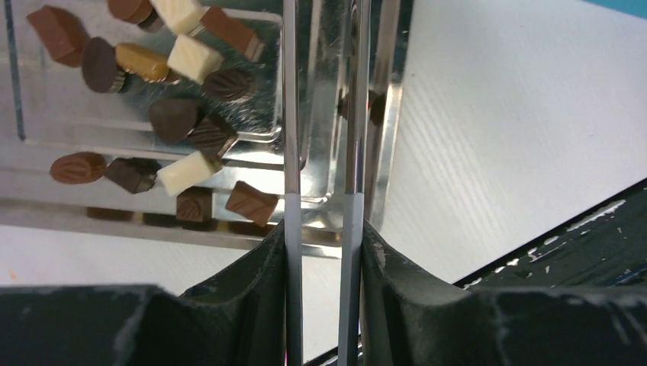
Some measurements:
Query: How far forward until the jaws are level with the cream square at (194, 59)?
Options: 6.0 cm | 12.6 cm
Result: 12.6 cm
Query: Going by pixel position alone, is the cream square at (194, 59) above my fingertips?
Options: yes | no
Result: yes
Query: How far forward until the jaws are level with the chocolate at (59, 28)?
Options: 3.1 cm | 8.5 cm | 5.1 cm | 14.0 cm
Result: 14.0 cm
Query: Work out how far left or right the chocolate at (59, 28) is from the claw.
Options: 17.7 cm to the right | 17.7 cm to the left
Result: 17.7 cm to the left
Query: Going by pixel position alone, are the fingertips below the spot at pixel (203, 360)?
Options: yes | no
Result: no
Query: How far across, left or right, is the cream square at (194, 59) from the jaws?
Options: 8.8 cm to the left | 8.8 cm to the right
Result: 8.8 cm to the left
